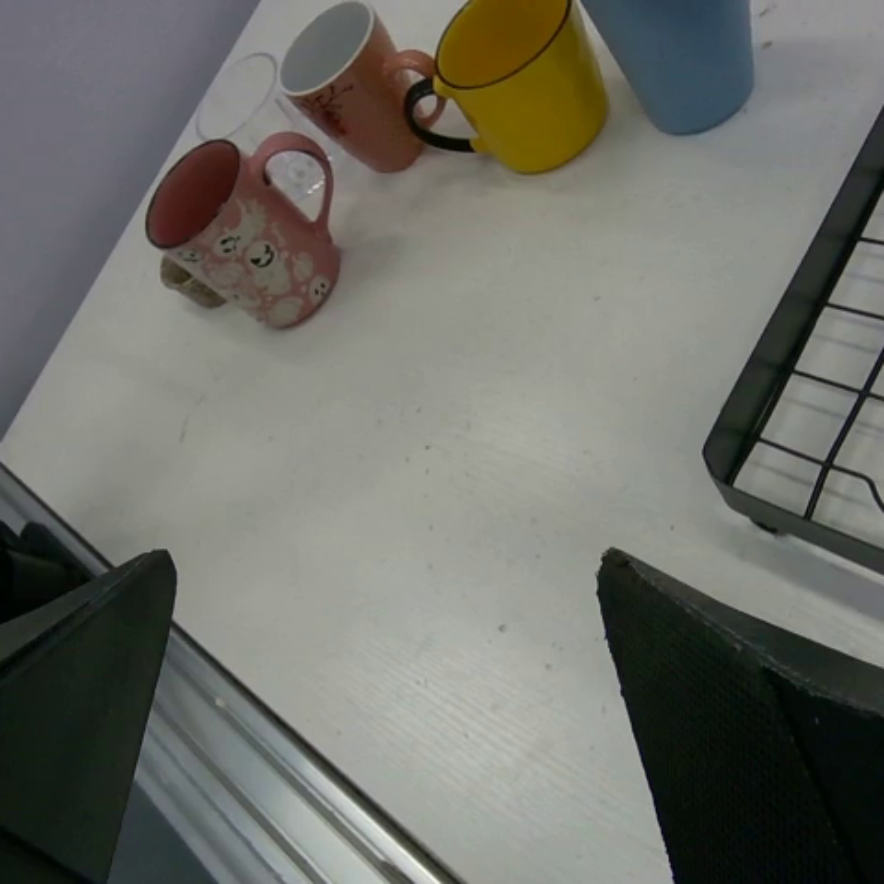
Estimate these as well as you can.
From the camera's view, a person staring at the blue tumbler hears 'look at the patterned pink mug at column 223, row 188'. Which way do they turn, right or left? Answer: left
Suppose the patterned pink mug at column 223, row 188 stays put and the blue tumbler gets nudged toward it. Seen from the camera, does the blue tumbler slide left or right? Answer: left
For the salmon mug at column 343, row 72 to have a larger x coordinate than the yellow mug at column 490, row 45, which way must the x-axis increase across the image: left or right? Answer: left
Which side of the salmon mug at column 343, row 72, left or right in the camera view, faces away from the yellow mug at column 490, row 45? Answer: left
